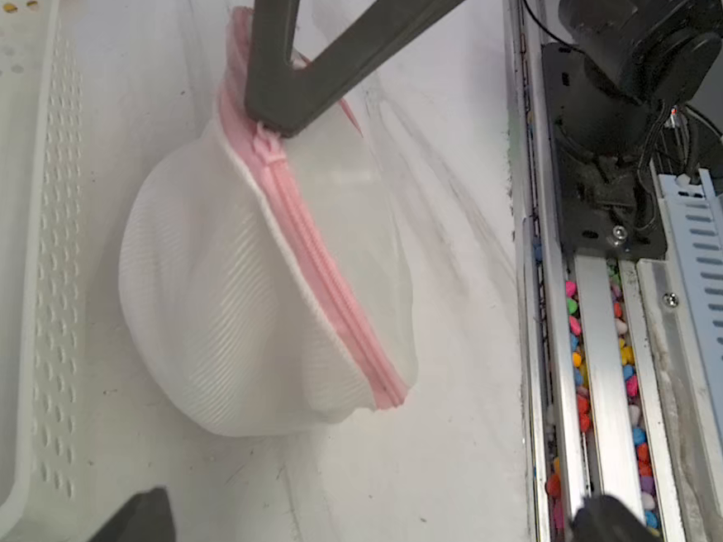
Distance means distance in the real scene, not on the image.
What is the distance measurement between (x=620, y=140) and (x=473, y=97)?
0.123m

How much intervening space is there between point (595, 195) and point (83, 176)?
1.168ft

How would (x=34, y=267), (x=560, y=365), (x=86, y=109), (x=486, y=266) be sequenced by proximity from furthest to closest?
(x=86, y=109) → (x=486, y=266) → (x=560, y=365) → (x=34, y=267)

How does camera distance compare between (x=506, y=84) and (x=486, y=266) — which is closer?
(x=486, y=266)

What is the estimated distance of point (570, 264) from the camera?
37.7 cm

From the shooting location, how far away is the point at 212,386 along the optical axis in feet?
0.634

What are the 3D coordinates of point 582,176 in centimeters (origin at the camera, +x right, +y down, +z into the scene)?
(16.3, -6.6, 40.0)

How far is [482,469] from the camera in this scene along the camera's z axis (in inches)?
12.38

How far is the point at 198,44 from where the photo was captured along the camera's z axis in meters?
0.472

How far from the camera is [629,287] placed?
14.55 inches

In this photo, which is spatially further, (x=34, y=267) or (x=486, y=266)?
(x=486, y=266)

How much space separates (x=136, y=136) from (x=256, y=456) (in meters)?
0.243

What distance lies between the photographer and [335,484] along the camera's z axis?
309 mm

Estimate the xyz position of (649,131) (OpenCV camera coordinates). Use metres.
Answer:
(0.205, -0.094, 0.381)

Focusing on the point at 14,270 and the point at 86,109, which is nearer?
the point at 14,270

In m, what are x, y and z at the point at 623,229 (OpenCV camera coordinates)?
(0.181, -0.028, 0.378)

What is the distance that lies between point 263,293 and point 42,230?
187 millimetres

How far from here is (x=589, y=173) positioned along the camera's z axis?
0.401m

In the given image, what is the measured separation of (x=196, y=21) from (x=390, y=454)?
38.5 centimetres

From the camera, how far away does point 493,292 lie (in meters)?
0.366

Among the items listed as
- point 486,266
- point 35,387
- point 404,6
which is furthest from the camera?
point 486,266

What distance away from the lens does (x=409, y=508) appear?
1.000 feet

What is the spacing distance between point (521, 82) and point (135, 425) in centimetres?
37.5
